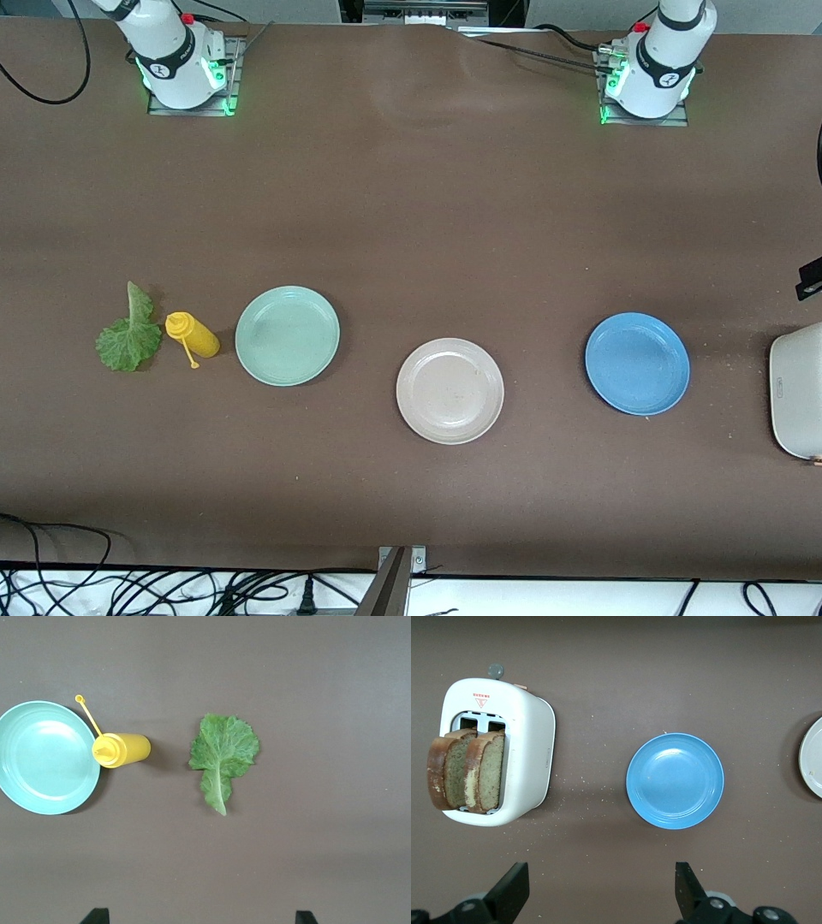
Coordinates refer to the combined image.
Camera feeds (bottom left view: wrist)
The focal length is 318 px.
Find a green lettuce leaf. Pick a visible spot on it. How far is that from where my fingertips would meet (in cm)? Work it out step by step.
Where the fingertips would meet: pixel (205, 918), depth ≈ 16.4 cm
Green lettuce leaf: pixel (222, 755), depth ≈ 55.2 cm
Ahead = object depth − fingertip depth = 55.2 − 16.4 = 38.8 cm
Right of the fingertips ≈ 0.5 cm
Down from the fingertips ≈ -14.1 cm
Straight-line distance = √(ahead² + right² + down²) = √(38.8² + 0.5² + (-14.1)²) = 41.3 cm
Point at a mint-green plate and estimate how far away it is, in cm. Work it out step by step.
Pixel: (42, 757)
Edge pixels: (32, 701), (54, 814)
Span in pixels = √((54 − 32)² + (814 − 701)²) = 115 px
Actual span ≈ 19.9 cm
Depth = focal length × actual span ÷ span in pixels = 318 × 19.9 ÷ 115 = 55.0 cm
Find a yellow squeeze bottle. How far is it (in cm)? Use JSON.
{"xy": [122, 751], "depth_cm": 43.0}
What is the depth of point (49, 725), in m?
0.560
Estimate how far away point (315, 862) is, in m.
0.600
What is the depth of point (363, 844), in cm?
59.0
